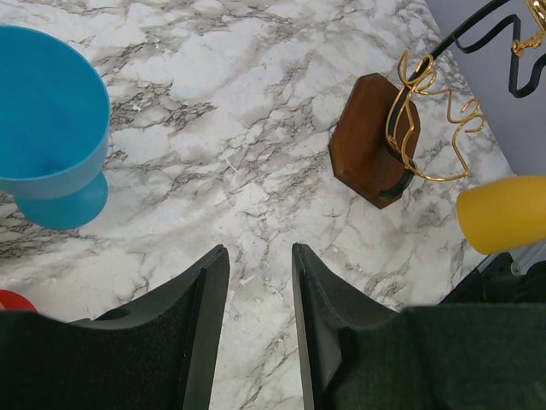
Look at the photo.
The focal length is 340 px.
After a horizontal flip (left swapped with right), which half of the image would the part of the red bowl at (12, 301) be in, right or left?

Right

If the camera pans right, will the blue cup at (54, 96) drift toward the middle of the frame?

No

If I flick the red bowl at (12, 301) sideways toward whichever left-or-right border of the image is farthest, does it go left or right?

Right

